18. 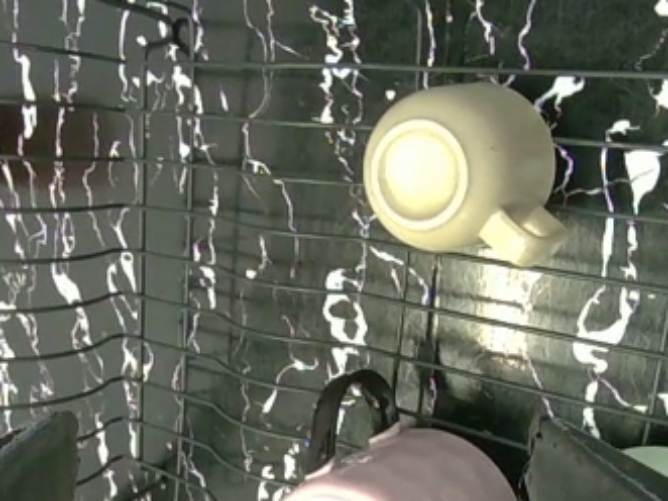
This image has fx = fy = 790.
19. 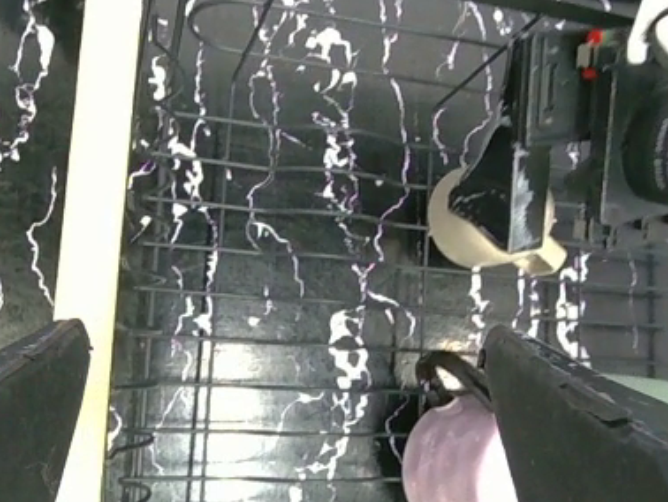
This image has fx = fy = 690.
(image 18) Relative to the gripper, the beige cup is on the right.
